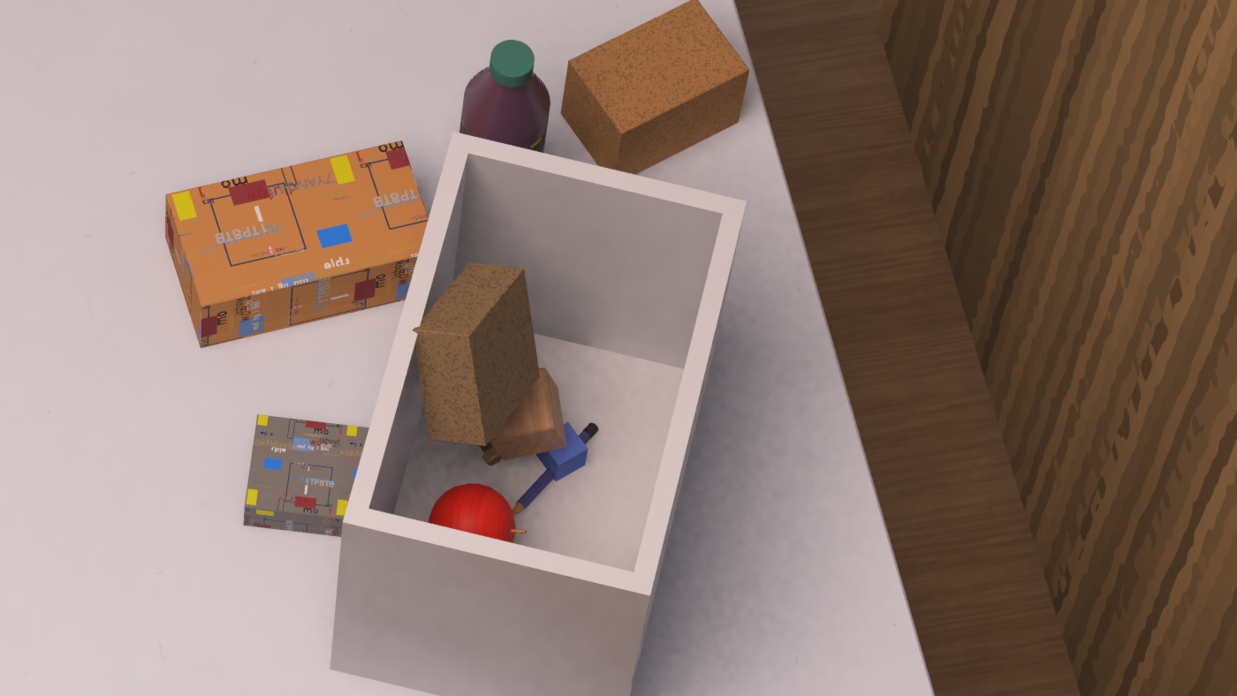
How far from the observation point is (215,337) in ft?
11.070

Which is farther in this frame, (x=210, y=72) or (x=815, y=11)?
(x=815, y=11)

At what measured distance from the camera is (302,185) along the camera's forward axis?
338.2 cm

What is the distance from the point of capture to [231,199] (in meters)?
3.372

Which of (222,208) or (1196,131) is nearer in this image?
(222,208)

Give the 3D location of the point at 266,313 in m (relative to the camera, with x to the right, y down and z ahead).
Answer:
(-0.243, -0.024, 3.367)

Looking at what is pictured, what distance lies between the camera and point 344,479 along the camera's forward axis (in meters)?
3.310

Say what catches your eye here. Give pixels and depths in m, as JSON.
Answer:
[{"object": "box", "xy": [476, 354], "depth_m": 3.150}]

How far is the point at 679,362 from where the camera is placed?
3398mm

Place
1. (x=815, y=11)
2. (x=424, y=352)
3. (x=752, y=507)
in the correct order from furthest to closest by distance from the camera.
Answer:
1. (x=815, y=11)
2. (x=752, y=507)
3. (x=424, y=352)

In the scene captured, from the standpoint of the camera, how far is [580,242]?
3.287 m

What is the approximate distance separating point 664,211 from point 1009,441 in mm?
1175

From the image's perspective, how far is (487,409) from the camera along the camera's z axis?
3173 mm

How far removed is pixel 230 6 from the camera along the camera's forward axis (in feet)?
11.545

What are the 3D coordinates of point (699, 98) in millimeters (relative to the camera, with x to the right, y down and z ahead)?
(57, -176, 3437)

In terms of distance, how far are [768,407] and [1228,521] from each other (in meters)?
0.520

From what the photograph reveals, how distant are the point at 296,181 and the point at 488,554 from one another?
416 mm

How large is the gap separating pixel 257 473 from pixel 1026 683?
44.89 inches
